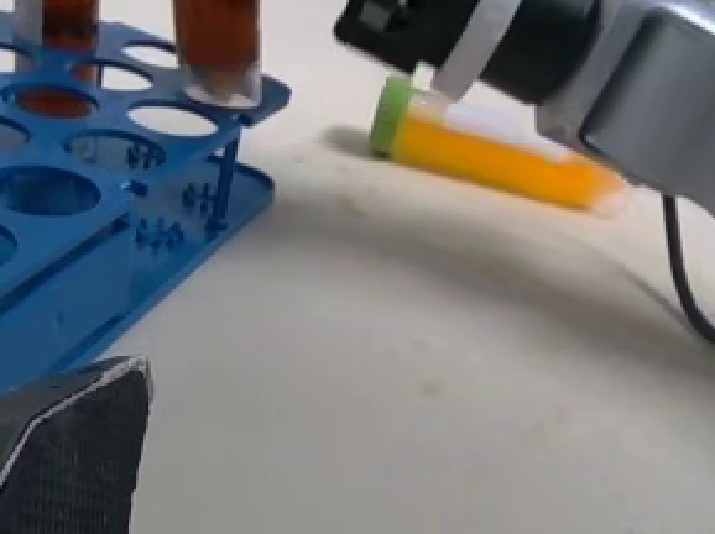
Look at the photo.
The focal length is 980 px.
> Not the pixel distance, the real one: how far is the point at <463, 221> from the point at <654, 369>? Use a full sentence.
The segment joining the point at <463, 221> and the point at <654, 369> has a length of 10.7cm.
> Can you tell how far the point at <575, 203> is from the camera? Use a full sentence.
From the lens, the point at <575, 203> is about 42.9cm away.
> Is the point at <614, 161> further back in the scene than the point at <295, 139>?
Nope
